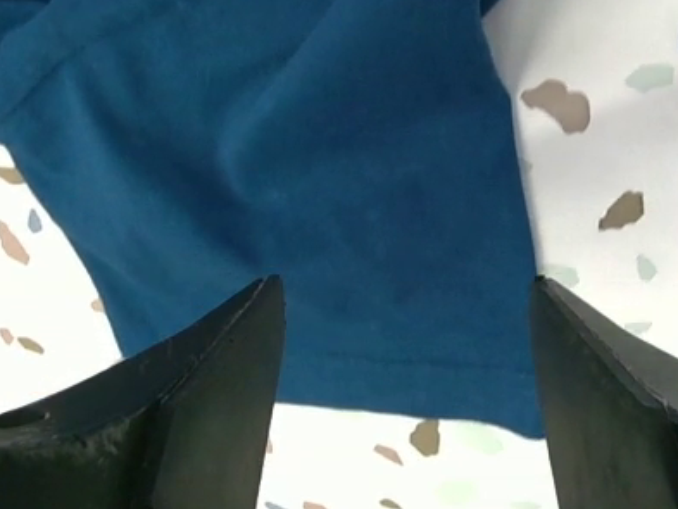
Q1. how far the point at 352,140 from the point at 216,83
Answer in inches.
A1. 1.7 inches

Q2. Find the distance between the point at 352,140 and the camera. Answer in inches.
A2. 7.9 inches

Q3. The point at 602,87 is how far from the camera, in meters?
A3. 0.170 meters

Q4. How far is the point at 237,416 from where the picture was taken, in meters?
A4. 0.111 meters

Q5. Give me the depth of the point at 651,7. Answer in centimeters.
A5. 15.6 centimeters

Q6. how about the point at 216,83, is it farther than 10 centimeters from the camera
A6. Yes

